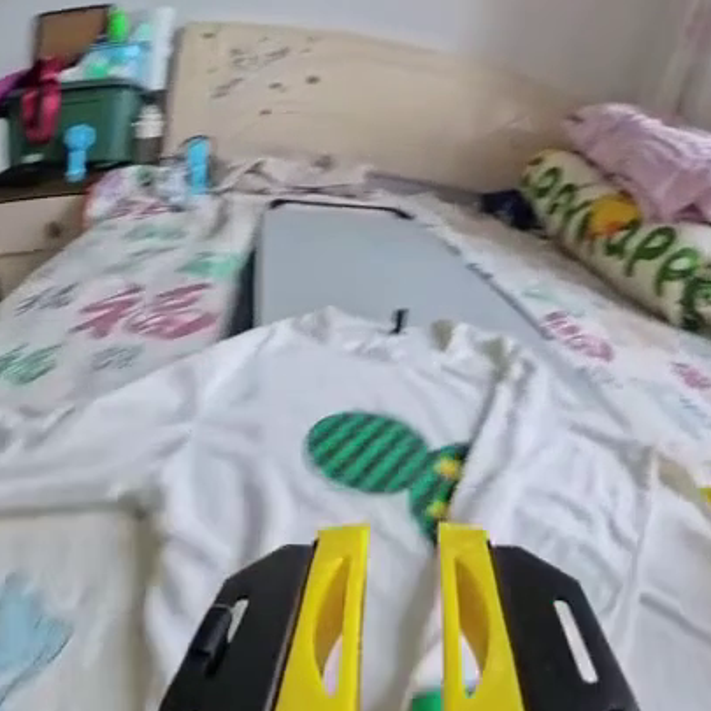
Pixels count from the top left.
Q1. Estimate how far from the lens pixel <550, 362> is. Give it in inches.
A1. 42.5 in.

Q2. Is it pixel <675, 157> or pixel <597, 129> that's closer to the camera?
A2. Pixel <675, 157>.

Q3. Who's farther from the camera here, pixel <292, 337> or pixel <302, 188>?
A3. Pixel <302, 188>.

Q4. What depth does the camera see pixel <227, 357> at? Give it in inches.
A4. 34.3 in.

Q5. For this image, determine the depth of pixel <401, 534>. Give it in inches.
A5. 22.3 in.

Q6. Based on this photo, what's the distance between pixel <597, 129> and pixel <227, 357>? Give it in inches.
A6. 100.6 in.

